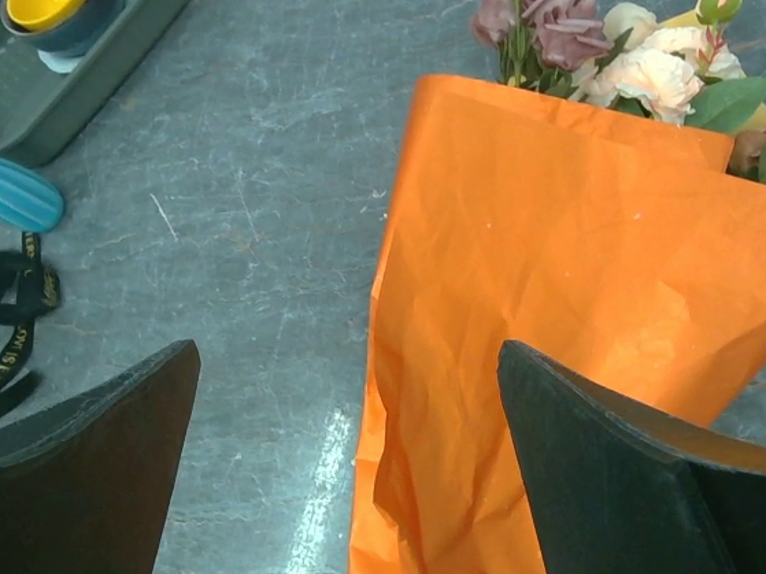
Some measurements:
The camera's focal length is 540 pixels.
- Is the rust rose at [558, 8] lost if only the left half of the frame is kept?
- Yes.
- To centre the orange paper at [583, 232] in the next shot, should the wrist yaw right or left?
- Right.
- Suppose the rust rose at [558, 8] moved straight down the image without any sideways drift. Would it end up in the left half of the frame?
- No.
